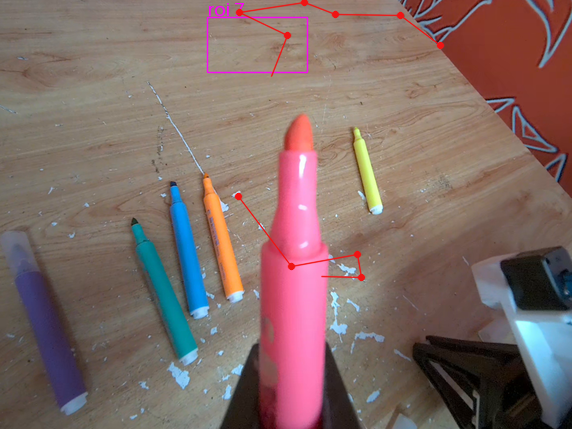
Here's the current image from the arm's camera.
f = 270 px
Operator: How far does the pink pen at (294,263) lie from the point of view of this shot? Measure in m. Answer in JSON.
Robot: {"estimate_m": 0.057}
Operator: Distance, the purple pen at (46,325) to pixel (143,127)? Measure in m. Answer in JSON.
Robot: {"estimate_m": 0.190}
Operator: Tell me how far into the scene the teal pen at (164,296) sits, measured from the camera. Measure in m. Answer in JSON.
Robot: {"estimate_m": 0.222}
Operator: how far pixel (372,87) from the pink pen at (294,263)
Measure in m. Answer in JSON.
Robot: {"estimate_m": 0.451}
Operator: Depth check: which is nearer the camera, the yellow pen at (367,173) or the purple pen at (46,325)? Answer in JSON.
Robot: {"estimate": "purple pen"}
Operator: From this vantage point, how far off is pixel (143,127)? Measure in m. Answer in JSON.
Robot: {"estimate_m": 0.293}
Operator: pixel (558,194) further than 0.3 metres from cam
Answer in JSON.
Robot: {"estimate": true}
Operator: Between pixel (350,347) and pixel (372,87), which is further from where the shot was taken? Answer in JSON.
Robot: {"estimate": "pixel (372,87)"}
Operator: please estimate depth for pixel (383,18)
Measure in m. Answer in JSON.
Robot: {"estimate_m": 0.542}
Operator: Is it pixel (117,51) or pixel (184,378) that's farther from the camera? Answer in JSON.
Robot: {"estimate": "pixel (117,51)"}
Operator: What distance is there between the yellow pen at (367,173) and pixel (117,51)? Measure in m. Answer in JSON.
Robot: {"estimate_m": 0.340}
